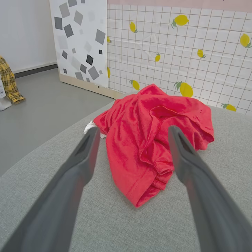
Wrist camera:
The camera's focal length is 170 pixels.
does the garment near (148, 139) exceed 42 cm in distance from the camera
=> no
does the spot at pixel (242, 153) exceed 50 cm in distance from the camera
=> no
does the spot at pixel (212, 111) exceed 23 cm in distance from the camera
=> yes
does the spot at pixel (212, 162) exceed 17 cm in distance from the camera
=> yes
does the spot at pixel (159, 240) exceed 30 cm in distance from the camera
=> no
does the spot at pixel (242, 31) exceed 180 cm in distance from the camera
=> no
